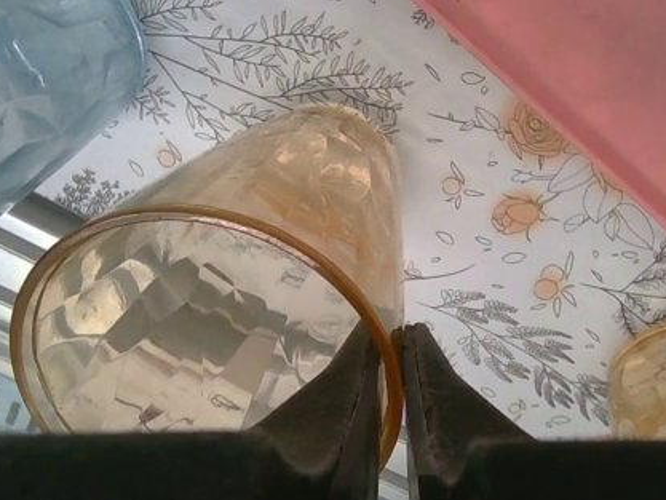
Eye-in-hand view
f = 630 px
Input: So how far away from us is the point at [436, 411] in this picture?
Output: Roughly 9.0 cm.
Input: Need depth of the point at [599, 254] from the camera.
Output: Roughly 25.7 cm.
Input: Say the depth of the point at [224, 312].
Output: Roughly 17.7 cm.
Input: What's the camera's distance to the point at [5, 227]?
Output: Roughly 29.5 cm.
Input: How far away does the point at [542, 79] sit from the point where this was shot?
Output: Roughly 22.7 cm.
Input: How far away from the viewer does the point at [436, 10] sit?
Output: Roughly 22.2 cm.
